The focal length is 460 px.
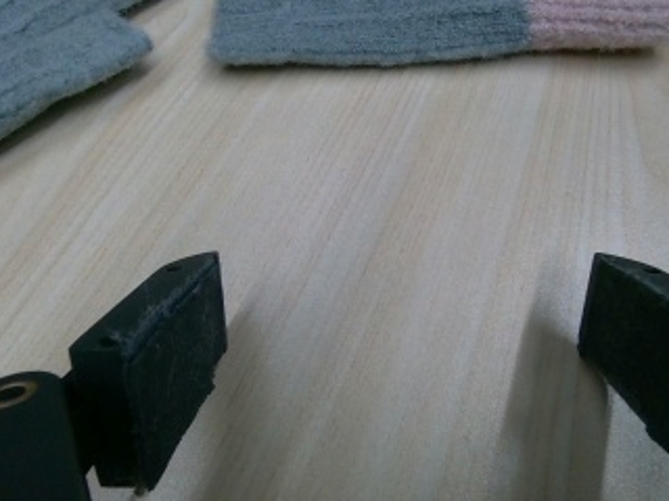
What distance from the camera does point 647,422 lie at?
2.76 inches

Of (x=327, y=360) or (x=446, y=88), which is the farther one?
(x=446, y=88)

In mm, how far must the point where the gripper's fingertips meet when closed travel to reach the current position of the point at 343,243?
18

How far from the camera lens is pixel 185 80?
147 millimetres

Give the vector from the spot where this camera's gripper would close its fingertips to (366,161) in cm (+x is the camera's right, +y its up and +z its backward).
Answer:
(-0.8, 3.3, -1.6)

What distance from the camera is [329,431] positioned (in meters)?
0.096

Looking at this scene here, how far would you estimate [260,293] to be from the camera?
112 millimetres

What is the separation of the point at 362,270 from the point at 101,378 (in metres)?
0.065

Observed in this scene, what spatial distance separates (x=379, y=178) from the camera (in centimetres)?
12.6

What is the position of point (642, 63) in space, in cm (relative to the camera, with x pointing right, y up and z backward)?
(10.2, 6.2, -14.3)

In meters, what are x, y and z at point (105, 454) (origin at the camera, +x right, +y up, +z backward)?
(-0.031, -0.028, -0.064)

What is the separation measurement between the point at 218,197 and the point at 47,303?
4.8 cm

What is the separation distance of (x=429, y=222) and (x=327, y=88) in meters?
0.057

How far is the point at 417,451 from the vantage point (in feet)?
0.307

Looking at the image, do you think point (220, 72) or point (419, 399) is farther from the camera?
point (220, 72)

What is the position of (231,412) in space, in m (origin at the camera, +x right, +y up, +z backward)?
(-0.022, -0.035, -0.099)

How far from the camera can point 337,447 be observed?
0.311 feet

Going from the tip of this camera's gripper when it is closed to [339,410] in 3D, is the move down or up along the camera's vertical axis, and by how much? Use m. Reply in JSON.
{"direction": "down", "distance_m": 0.027}

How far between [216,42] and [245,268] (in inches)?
3.17

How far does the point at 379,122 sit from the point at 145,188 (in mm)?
69

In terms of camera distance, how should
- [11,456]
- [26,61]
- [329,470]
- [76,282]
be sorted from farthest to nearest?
[26,61] → [76,282] → [329,470] → [11,456]

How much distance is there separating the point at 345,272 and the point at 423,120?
0.055m

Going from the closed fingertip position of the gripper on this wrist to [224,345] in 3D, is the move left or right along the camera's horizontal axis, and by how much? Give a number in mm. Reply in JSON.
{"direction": "left", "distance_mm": 41}

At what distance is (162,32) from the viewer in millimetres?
158

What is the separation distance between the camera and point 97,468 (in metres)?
0.065

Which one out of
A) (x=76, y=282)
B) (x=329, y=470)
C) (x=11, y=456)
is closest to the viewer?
(x=11, y=456)

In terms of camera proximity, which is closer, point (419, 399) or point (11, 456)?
point (11, 456)
